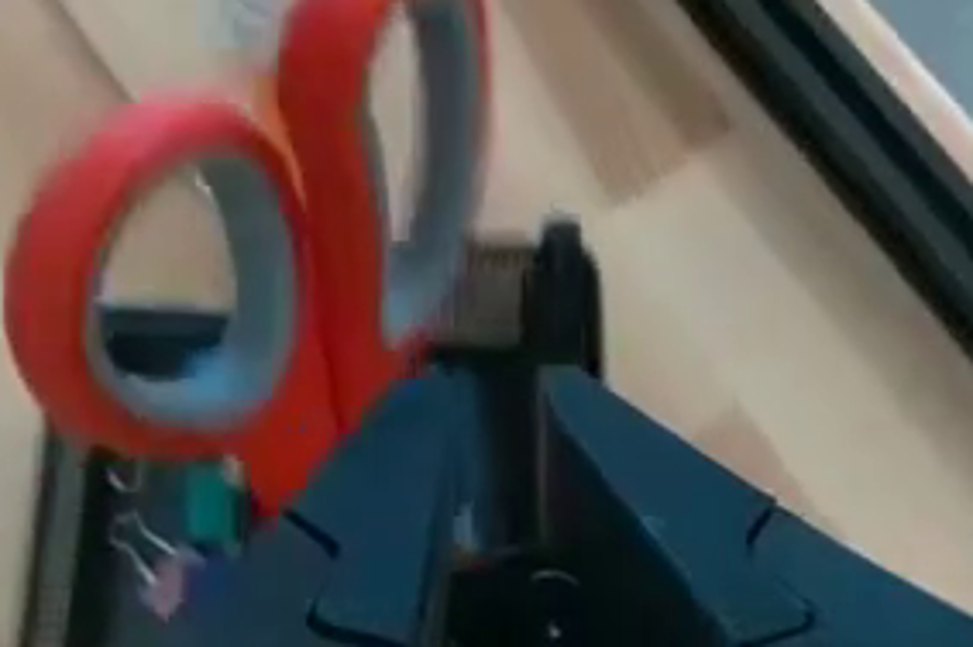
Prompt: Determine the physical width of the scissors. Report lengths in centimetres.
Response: 6.9 cm

